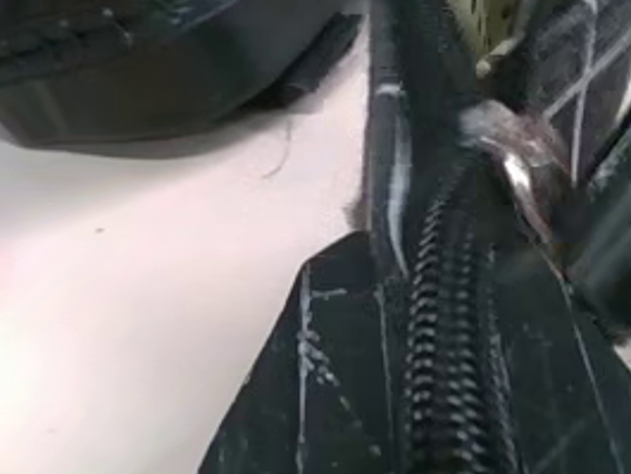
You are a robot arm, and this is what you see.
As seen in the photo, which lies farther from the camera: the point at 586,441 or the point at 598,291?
The point at 598,291.
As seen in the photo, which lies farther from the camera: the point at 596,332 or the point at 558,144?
The point at 558,144.
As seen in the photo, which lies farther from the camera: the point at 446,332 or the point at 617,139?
The point at 617,139.
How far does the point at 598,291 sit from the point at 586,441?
About 26mm.
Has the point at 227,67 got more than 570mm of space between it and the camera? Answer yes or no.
No
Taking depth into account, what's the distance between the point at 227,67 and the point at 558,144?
Around 272mm, point to point.
